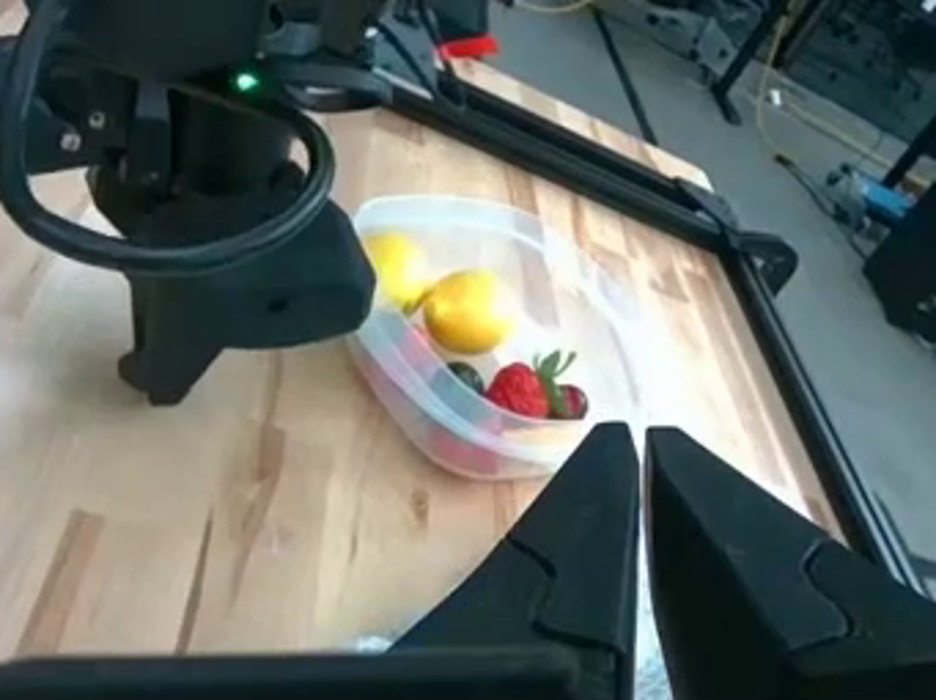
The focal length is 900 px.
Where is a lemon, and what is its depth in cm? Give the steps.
Position in the image: (465, 311)
Edge pixels: (452, 276), (480, 354)
Size in pixels = sqrt((480 - 452)**2 + (354 - 276)**2) = 83 px
Physical size ~ 4.4 cm
Depth = focal length * physical size / size in pixels = 900 * 4.4 / 83 = 47.7 cm
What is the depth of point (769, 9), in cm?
463.8
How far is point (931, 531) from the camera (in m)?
2.507
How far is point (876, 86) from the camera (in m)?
4.931
